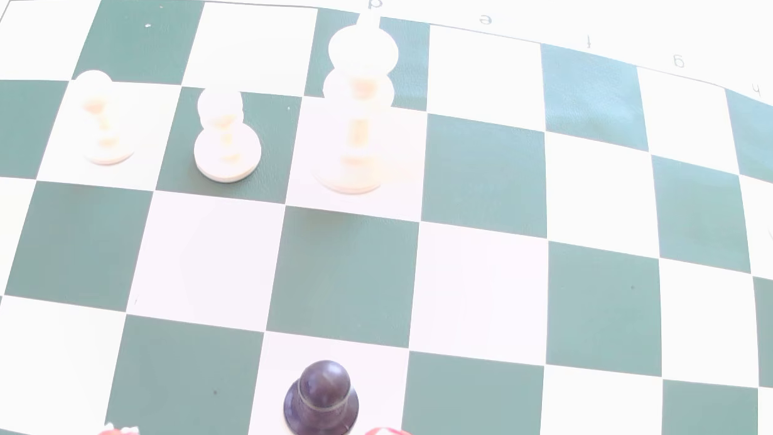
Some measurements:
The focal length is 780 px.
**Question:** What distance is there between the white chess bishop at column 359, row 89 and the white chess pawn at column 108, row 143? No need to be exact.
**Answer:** about 0.07 m

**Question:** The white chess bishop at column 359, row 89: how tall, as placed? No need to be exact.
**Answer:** about 0.04 m

